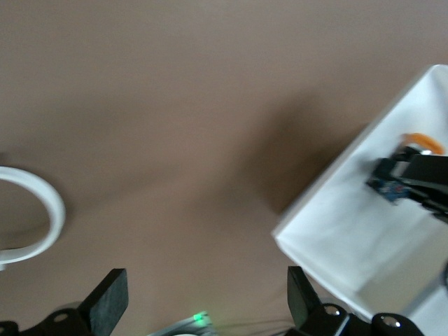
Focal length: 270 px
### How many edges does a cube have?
Twelve edges

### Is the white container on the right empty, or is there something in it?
It has something dark and something orange in it.

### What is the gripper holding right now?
The gripper isn't holding anything.

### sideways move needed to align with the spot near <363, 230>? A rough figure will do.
23 cm to the right.

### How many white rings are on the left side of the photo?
One

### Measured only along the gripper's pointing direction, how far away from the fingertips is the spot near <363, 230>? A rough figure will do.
26 cm.

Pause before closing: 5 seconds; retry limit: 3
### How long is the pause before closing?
The pause before closing is 5 seconds.

